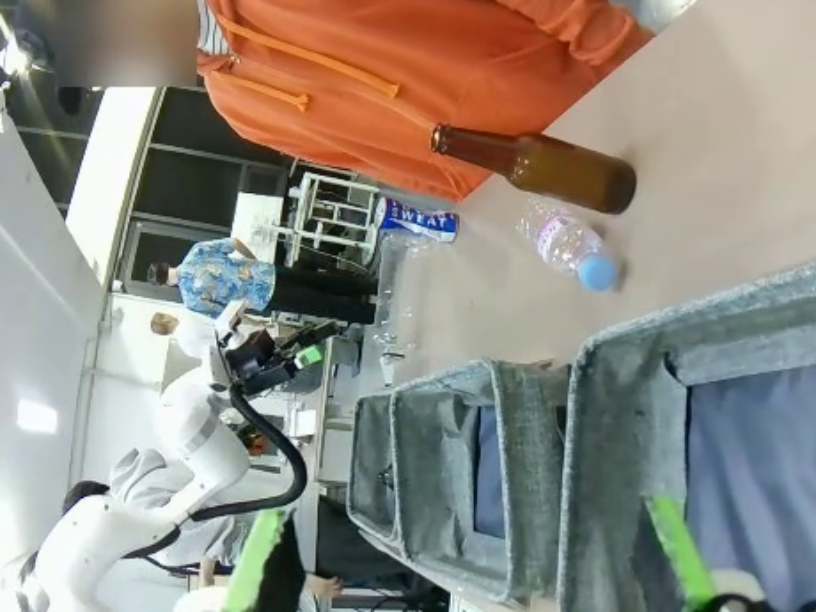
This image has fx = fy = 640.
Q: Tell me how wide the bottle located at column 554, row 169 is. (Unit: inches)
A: 1.9
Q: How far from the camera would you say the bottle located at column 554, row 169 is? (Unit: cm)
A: 54.3
